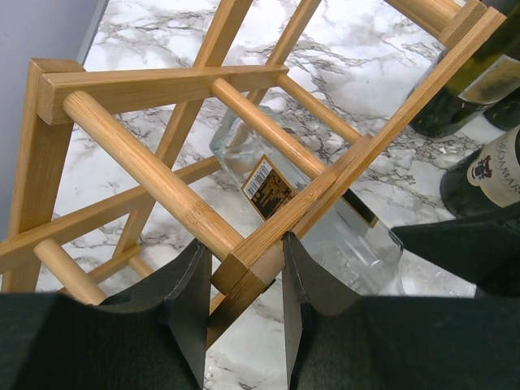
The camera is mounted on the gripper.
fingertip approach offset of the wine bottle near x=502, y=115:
23.6 centimeters
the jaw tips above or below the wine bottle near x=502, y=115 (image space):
Below
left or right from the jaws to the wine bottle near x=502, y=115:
Right
